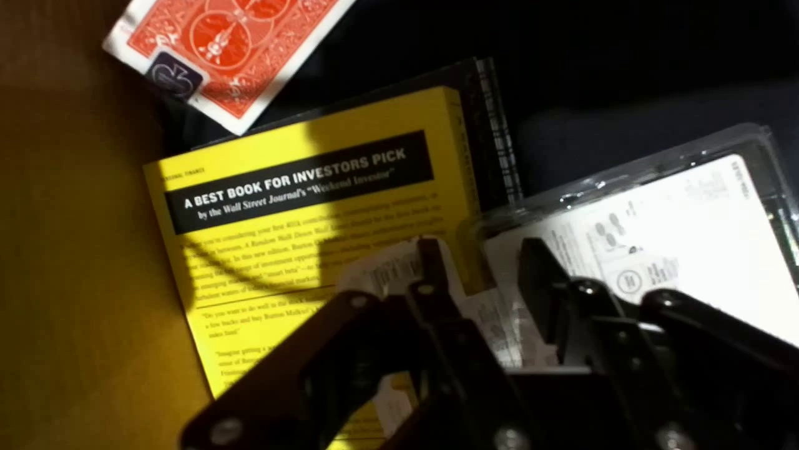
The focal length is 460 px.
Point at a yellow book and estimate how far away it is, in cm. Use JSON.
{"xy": [281, 202], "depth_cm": 19.6}
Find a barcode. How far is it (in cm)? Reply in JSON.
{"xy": [403, 267], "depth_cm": 18.3}
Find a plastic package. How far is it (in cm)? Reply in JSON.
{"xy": [678, 220], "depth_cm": 18.3}
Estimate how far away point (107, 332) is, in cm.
17.1
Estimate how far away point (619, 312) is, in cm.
11.8
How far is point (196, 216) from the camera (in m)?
0.205
